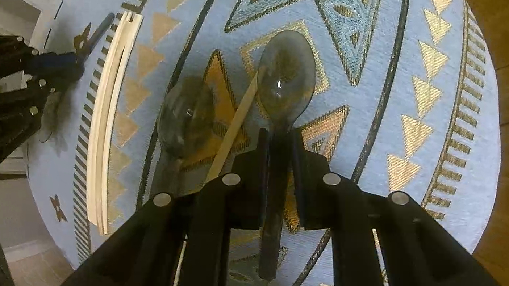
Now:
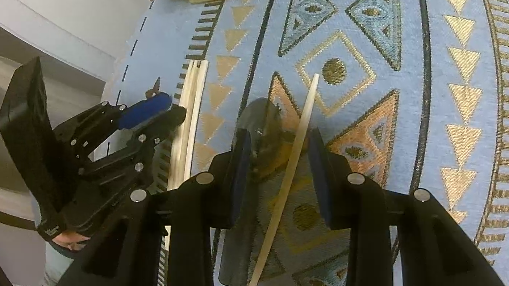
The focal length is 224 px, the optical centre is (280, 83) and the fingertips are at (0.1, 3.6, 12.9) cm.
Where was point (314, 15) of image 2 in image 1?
out of view
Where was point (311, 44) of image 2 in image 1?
[265, 27]
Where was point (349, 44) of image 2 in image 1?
[309, 40]
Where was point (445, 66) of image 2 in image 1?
[404, 95]
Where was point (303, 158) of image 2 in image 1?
[232, 156]
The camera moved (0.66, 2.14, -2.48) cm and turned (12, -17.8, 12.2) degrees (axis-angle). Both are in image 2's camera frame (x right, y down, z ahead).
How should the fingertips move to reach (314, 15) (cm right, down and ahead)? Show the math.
Same point in image 1: out of view, so can't triangulate
Depth by eye: about 17.3 cm
Right of the camera: about 2.8 cm
Down from the camera: about -5.5 cm
From the fingertips = (right, down, depth) - fingertips = (2.8, -5.5, 17.3) - (0.1, 3.6, 12.9) = (2.7, -9.1, 4.4) cm
Between the fingers? no
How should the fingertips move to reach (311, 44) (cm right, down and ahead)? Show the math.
Same point in image 1: (265, 27)
Lens distortion: small
With the camera's turn undone = (265, 27) rotated by (-12, 17.8, -12.2) degrees = (328, 71)
Disparity in y = 71 - 44 = 27 px
Pixels from centre = 71 - 83 = -12 px
Depth = (focal length * move down - pixels from centre * move ahead) / disparity = (224 * 2.14 - (-12) * (-2.48)) / 27 = (479.36 - 29.76) / 27 = 449.6 / 27 = 16.7 cm
Right of the camera = (x - centre x) * depth / focal length = (311 - 280) * 16.7 / 224 = 2.3 cm
Down from the camera = (y - centre y) * depth / focal length = (44 - 83) * 16.7 / 224 = -2.9 cm
From the fingertips = (right, down, depth) - fingertips = (2.3, -2.9, 16.7) - (0.1, 3.6, 12.9) = (2.2, -6.5, 3.8) cm
Between the fingers? no
